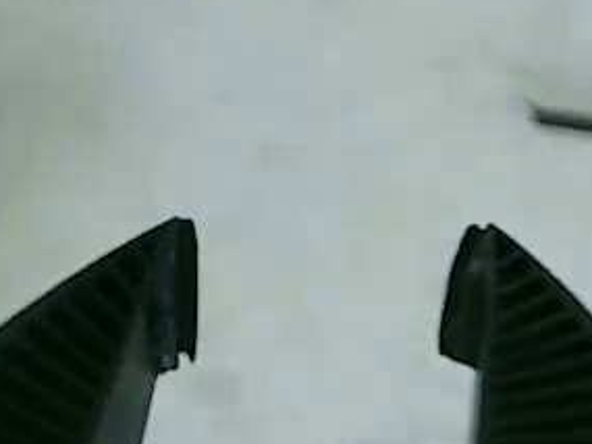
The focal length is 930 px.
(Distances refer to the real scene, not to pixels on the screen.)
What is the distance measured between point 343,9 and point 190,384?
8.5cm

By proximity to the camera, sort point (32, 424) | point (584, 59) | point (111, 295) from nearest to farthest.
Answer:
point (32, 424) → point (111, 295) → point (584, 59)

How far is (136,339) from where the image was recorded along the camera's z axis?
0.113 meters

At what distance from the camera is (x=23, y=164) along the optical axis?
0.183 m

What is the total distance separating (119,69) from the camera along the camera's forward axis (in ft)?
0.584

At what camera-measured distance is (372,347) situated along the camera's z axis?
20.2 centimetres

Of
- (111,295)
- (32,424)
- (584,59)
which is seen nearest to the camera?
(32,424)

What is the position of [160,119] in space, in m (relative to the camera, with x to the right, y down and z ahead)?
(-0.027, -0.020, 0.182)

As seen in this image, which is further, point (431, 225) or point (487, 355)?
point (431, 225)

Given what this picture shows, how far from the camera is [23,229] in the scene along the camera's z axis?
0.188 meters

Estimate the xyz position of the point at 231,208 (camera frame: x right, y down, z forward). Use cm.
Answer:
(-1.3, -0.3, 18.9)

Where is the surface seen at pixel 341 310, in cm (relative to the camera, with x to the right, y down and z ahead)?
(0.9, 1.8, 19.8)

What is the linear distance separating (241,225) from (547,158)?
0.207ft

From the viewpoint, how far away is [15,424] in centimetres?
9.4

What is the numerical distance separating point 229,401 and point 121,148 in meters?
0.060

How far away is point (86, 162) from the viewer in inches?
7.24

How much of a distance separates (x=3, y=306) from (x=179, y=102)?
0.057 meters

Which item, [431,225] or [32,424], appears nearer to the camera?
[32,424]

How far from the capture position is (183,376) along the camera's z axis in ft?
0.660

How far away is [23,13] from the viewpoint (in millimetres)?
173

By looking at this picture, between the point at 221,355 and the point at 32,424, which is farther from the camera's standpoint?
the point at 221,355

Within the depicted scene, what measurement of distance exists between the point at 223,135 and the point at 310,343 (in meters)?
0.049

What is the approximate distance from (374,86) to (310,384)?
6.6cm
